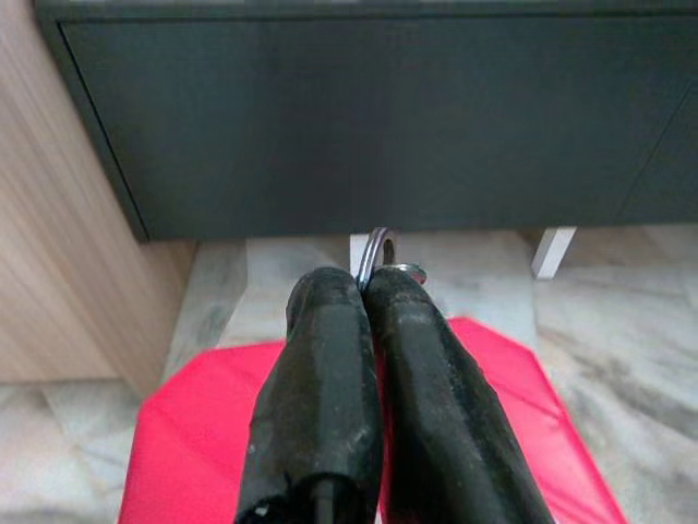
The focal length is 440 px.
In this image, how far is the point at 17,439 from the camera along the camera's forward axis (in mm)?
706

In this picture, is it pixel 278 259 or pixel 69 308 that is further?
pixel 278 259

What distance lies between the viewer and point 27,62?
474 mm

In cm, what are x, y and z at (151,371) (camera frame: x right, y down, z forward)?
(-32.6, 19.0, 73.5)

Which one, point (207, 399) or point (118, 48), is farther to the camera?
point (118, 48)

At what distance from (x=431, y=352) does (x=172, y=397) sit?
259 mm

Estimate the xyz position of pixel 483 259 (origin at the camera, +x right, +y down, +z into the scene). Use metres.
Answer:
(0.308, 0.003, 0.988)

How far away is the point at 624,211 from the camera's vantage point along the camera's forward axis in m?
0.713

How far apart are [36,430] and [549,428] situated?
79.3 centimetres

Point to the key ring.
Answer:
[376,249]

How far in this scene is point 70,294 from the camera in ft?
1.755

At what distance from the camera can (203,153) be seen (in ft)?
1.953

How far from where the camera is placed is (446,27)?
0.497m

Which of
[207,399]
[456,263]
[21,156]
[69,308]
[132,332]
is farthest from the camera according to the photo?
[456,263]

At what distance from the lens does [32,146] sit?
475mm

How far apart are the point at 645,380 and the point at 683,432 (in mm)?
95

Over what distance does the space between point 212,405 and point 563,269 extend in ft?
2.931

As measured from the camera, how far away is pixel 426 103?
0.563 m
